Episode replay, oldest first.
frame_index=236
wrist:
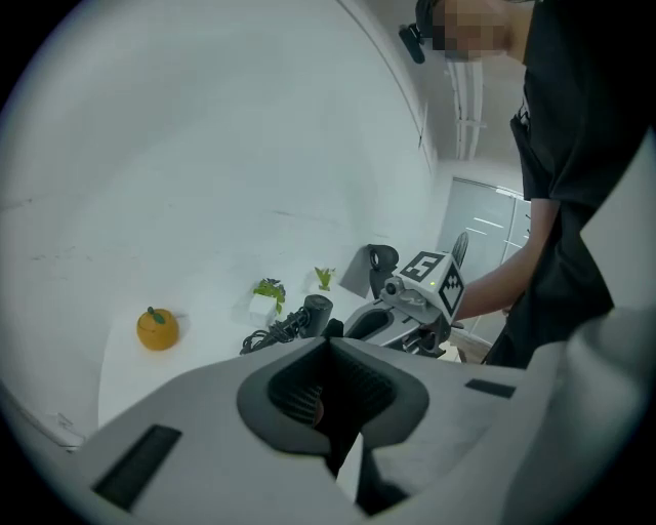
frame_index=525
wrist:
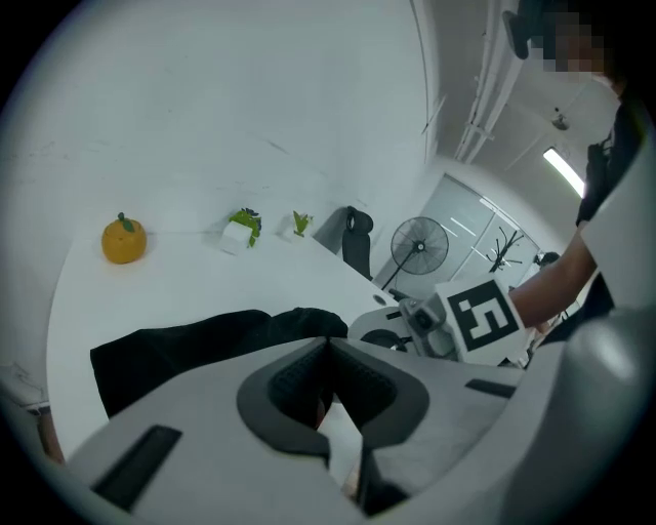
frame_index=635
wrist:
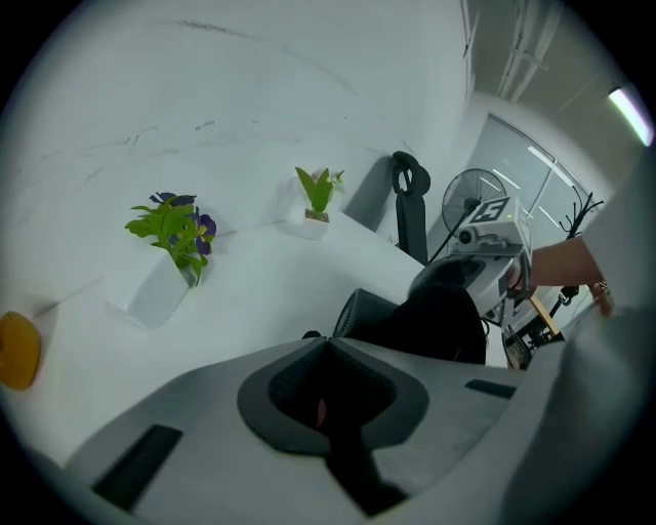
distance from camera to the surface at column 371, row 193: 58.5 centimetres
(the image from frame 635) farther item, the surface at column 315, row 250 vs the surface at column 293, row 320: the surface at column 315, row 250
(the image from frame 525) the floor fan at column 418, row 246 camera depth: 193.9 centimetres
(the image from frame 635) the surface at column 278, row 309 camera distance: 18.3 centimetres
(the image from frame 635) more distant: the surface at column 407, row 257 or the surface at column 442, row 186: the surface at column 442, row 186
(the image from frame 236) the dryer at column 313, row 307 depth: 36.4 centimetres
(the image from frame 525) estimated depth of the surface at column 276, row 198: 52.7 centimetres
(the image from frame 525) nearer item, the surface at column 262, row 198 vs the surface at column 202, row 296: the surface at column 202, row 296
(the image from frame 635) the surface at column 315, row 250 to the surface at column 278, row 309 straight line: 14.3 centimetres
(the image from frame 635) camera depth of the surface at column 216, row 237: 23.8 centimetres
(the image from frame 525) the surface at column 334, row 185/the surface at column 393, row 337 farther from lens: the surface at column 334, row 185
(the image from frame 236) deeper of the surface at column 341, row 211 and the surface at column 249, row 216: the surface at column 341, row 211
